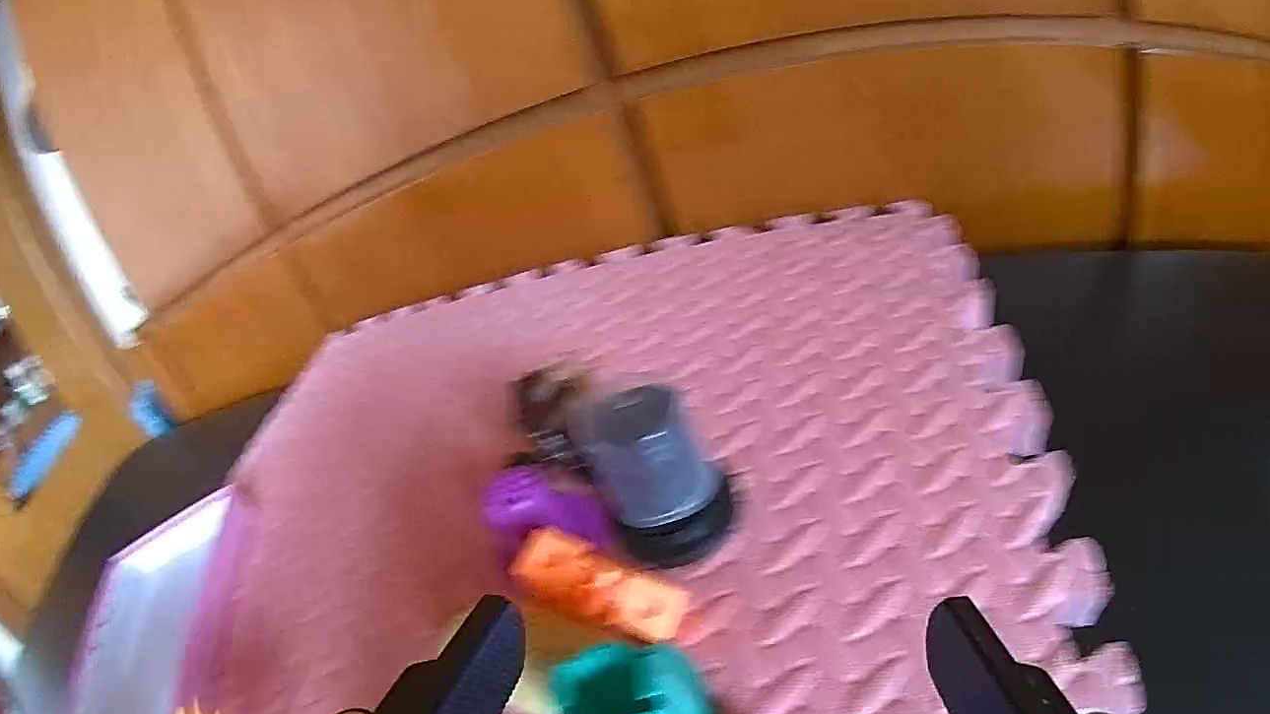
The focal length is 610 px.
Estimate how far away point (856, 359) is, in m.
0.307
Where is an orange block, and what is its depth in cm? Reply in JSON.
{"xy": [559, 570], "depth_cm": 20.7}
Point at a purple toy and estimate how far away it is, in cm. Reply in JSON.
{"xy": [520, 499], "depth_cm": 23.4}
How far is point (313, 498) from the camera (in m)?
0.338
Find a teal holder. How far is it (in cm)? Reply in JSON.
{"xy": [635, 708], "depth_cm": 14.5}
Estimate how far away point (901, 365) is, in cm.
29.6
